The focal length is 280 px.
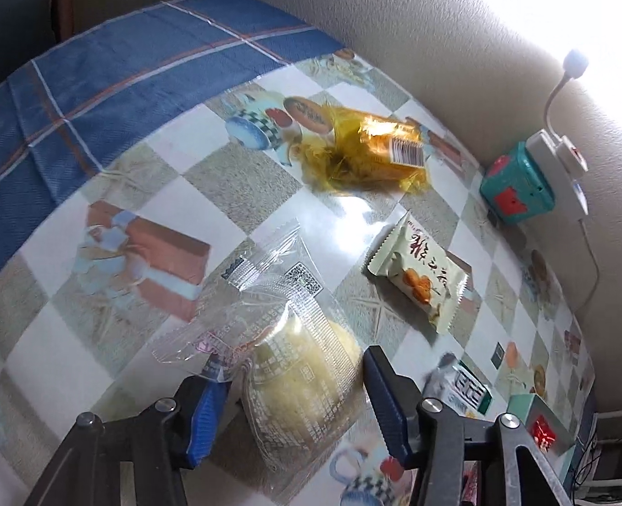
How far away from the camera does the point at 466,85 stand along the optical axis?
0.942 ft

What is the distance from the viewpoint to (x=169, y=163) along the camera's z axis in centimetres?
17.6

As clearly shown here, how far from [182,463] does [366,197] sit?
220 mm

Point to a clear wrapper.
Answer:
[297, 385]

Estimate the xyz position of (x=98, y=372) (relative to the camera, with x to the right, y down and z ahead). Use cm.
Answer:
(-12.0, 6.5, 11.5)

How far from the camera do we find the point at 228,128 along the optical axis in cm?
20.5

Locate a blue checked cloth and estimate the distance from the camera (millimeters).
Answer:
(91, 82), 174 millimeters

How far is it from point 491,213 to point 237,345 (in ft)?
1.173

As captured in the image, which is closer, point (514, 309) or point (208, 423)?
point (208, 423)

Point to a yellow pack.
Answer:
[384, 151]

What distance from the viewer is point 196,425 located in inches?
2.46

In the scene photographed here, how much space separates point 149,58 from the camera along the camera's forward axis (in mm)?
208

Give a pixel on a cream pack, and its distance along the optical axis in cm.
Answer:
(420, 271), 20.0 cm

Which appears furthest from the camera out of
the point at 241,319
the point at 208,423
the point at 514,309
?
the point at 514,309

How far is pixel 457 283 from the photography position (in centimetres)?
22.0

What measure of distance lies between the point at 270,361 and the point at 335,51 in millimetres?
394

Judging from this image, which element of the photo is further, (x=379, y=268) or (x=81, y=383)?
(x=379, y=268)

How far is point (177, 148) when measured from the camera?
0.182 meters

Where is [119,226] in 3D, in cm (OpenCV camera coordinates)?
(-12.0, -2.0, 14.8)

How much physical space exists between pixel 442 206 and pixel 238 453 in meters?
0.282

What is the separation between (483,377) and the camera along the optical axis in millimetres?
217
